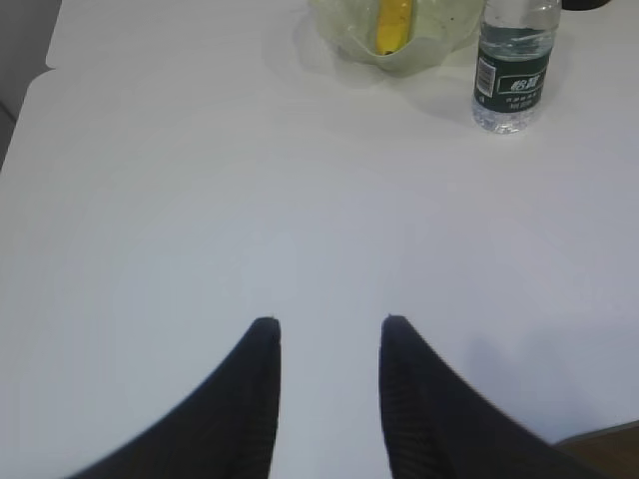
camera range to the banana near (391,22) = 21.5 in
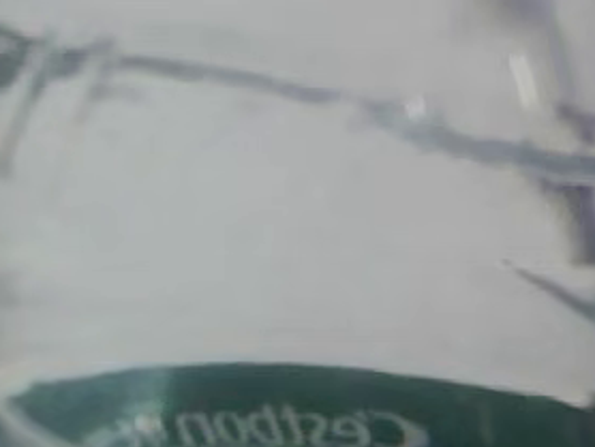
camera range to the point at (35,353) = 8.1 in
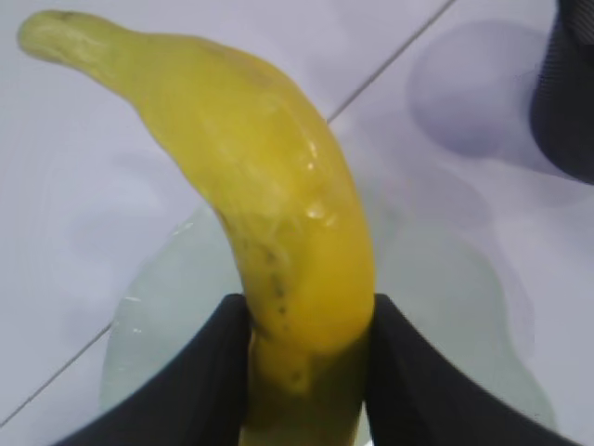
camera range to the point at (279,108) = 3.6 in
